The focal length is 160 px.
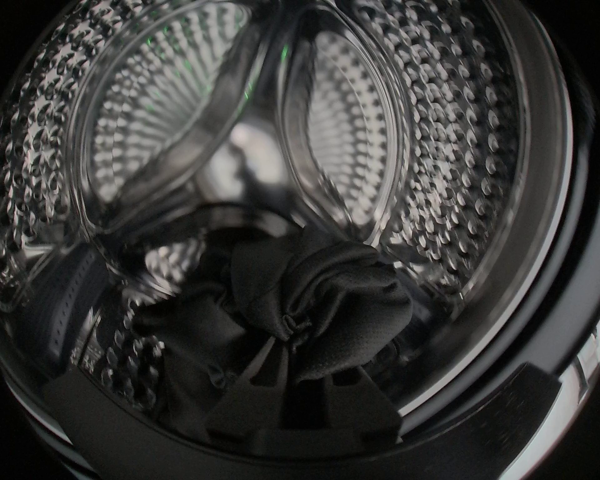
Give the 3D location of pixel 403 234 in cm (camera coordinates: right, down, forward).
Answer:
(17.0, -0.9, 23.8)

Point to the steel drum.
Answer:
(451, 124)

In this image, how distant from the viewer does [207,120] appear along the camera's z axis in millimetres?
114

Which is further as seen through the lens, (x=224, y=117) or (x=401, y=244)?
(x=401, y=244)

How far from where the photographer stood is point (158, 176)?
12.0 centimetres

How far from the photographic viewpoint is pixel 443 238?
173mm

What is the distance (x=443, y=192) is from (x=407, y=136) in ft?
0.34

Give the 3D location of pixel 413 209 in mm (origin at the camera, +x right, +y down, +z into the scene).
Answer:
(174, -46, 215)

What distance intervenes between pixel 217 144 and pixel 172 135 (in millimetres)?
48

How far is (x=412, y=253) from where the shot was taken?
224 mm

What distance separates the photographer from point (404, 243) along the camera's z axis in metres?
0.24

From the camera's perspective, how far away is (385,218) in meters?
0.27

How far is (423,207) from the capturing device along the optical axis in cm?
20.0

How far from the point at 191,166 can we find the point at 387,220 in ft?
0.96

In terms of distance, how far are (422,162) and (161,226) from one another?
1.156ft

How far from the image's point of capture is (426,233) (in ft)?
0.65

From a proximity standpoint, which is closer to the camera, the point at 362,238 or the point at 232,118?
the point at 232,118
